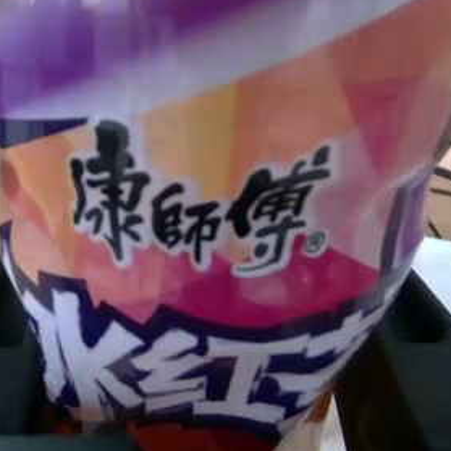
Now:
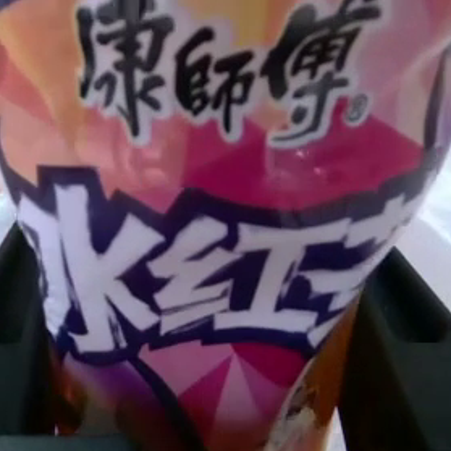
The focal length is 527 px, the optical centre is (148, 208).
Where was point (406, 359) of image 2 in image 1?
on the gripper
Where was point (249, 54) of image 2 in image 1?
moved
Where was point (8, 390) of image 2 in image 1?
on the gripper
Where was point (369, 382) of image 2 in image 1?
on the gripper
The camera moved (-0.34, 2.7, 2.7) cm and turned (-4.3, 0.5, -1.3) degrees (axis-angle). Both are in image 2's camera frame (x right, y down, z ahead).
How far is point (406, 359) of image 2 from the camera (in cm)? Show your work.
Match in image 1: it moves with the camera, so can't triangulate
Depth ≈ 7.4 cm
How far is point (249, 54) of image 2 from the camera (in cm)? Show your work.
Match in image 1: it moved, so can't triangulate
Depth ≈ 5.1 cm
